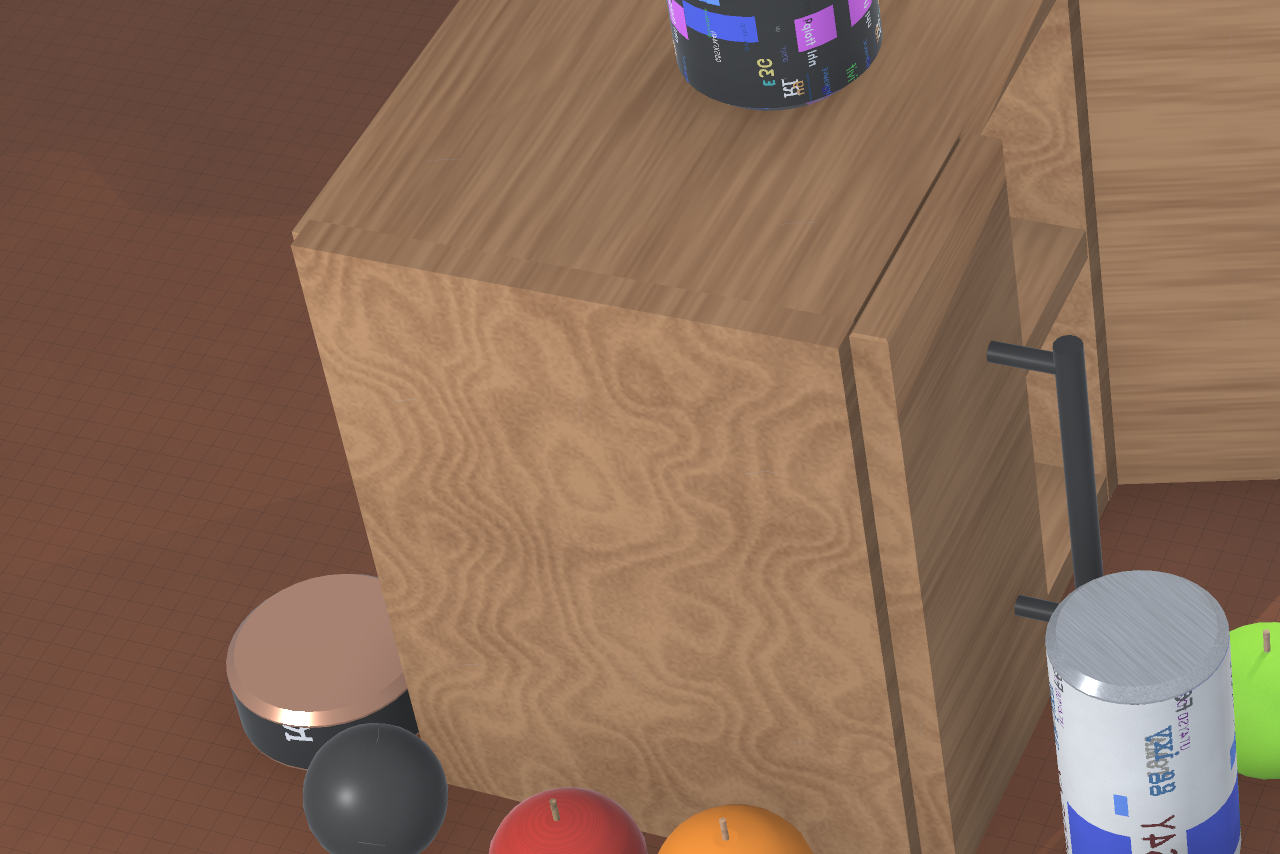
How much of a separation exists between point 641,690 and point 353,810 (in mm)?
124

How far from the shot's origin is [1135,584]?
1431 mm

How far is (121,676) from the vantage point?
1.645 meters

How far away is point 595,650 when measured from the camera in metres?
1.474

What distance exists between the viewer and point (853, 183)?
1.368 metres

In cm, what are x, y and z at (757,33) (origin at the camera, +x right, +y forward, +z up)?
(4.1, 137.3, 13.7)

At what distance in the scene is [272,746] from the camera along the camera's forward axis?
62.36 inches

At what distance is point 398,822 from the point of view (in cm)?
151.1

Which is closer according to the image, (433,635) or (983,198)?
(983,198)

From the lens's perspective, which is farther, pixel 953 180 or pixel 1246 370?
pixel 1246 370

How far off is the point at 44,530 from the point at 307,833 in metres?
0.230

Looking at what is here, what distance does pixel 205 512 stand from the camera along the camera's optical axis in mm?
1711

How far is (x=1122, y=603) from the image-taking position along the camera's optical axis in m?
1.425

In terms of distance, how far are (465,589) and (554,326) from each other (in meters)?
0.161

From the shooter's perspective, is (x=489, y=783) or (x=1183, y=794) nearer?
(x=1183, y=794)

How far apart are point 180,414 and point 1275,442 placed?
48.9 centimetres

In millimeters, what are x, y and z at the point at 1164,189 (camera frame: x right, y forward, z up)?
(204, 1529, 92)
